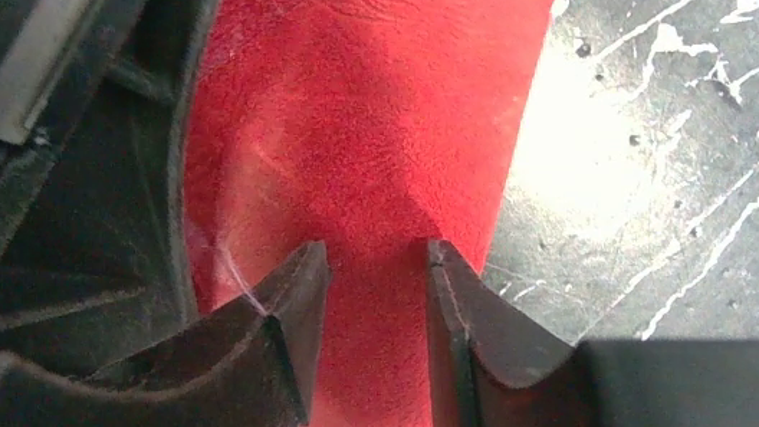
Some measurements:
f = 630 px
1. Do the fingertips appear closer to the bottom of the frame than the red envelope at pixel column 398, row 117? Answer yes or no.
Yes.
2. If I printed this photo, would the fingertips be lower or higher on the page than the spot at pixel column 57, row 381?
Higher.
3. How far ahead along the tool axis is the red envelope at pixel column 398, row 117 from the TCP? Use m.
0.02 m.
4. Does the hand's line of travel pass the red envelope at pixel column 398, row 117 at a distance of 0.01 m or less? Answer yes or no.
No.
